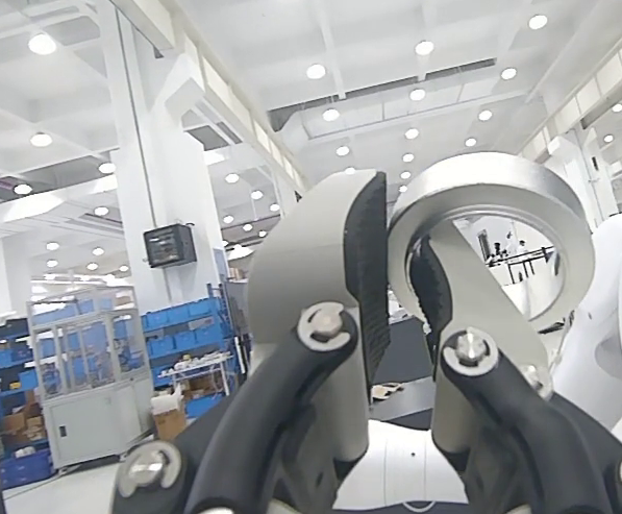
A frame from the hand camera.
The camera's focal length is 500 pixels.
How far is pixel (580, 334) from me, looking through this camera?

About 1.5 ft from the camera.

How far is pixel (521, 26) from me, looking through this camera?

About 23.3 ft from the camera.

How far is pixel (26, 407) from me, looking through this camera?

About 19.4 ft from the camera.

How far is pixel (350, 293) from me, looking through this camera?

About 0.3 ft from the camera.

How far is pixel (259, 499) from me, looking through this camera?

About 0.2 ft from the camera.

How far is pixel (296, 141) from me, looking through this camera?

About 29.7 ft from the camera.

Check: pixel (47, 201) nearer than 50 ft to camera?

yep

